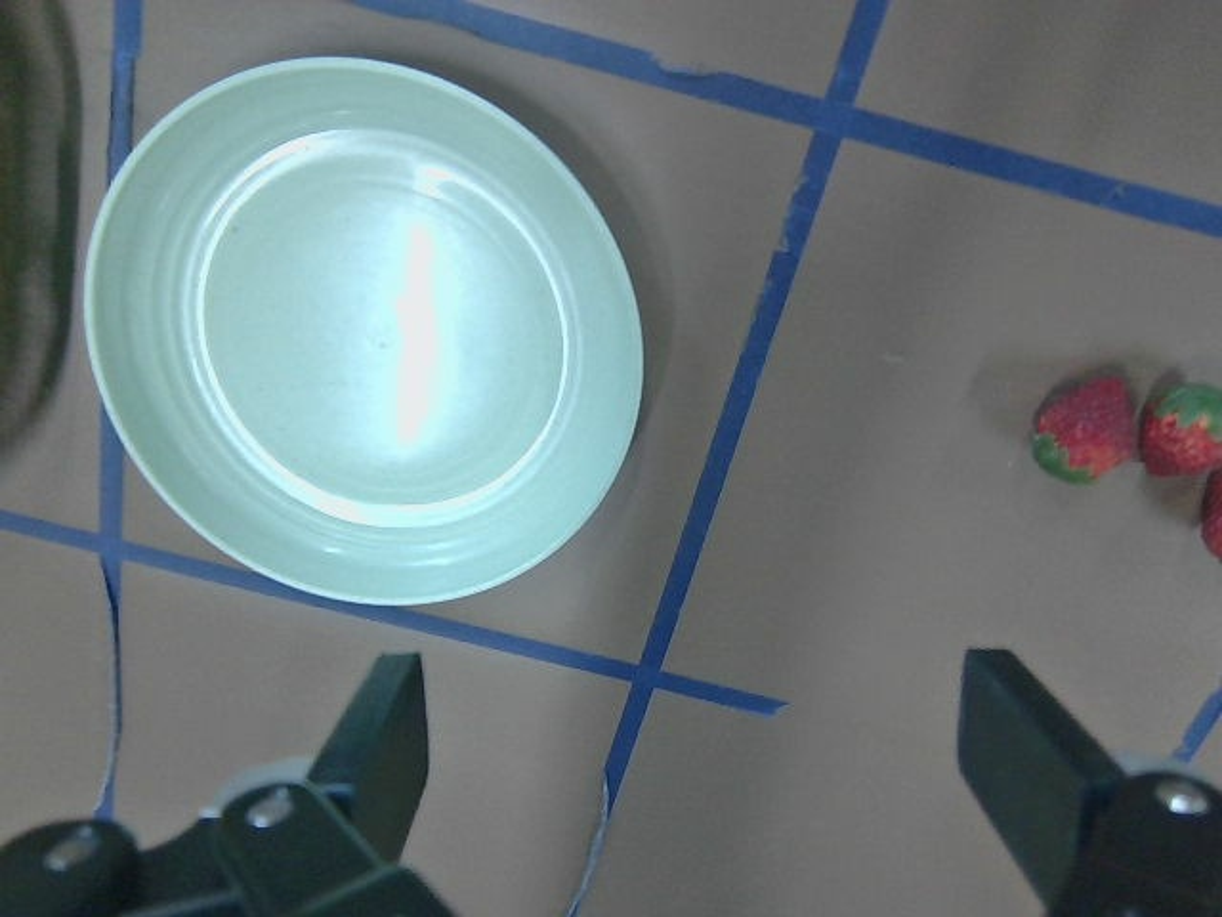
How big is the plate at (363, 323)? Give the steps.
Real span ≈ 19.6 cm
Opposite edges: (86, 330), (638, 330)
Apparent span = 638 - 86 = 552 px
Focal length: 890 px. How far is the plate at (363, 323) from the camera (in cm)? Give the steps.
Depth = focal length · real span / apparent span = 890 · 19.6 / 552 = 31.6 cm
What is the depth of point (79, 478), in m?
0.37
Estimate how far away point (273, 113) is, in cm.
29.3
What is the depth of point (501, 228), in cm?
31.1
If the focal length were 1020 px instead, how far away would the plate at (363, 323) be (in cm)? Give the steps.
Depth = focal length · real span / apparent span = 1020 · 19.6 / 552 = 36.2 cm
